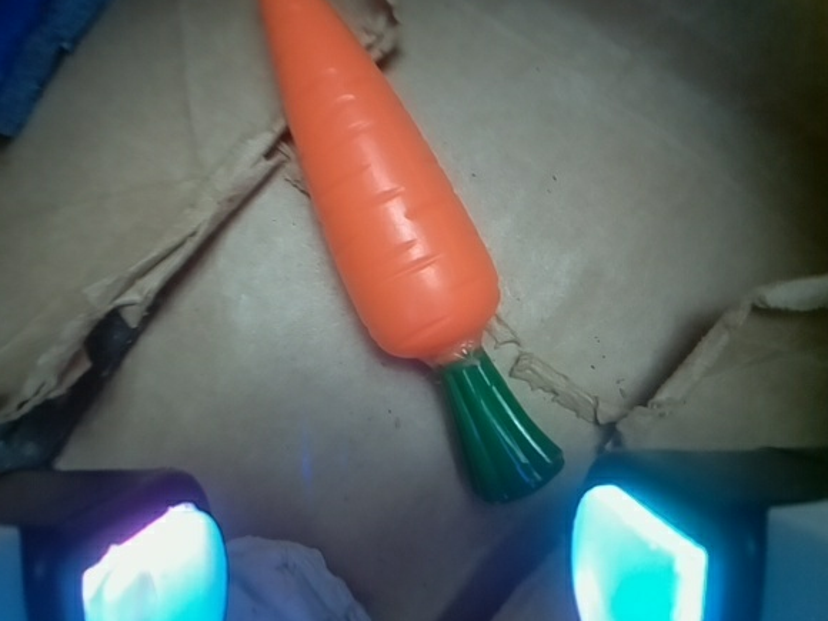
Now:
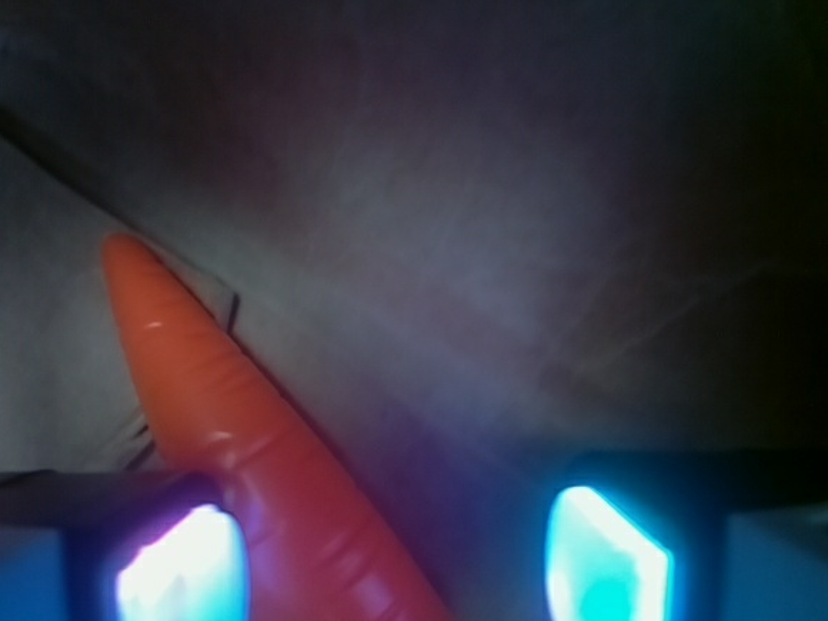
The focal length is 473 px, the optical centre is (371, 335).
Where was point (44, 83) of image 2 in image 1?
out of view
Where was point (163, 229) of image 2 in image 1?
out of view
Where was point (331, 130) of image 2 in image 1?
out of view
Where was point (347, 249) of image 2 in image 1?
out of view
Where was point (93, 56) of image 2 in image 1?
out of view
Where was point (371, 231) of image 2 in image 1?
out of view
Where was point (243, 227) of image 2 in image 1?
out of view
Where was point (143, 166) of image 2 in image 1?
out of view
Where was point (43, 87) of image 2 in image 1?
out of view
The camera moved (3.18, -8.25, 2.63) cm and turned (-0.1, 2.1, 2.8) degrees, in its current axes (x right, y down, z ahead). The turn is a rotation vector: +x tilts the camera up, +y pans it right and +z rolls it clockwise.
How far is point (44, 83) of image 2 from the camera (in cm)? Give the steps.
Match in image 1: out of view, so can't triangulate
Depth ≈ 8.5 cm
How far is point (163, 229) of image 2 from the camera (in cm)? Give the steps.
Match in image 1: out of view, so can't triangulate
Depth ≈ 8.7 cm
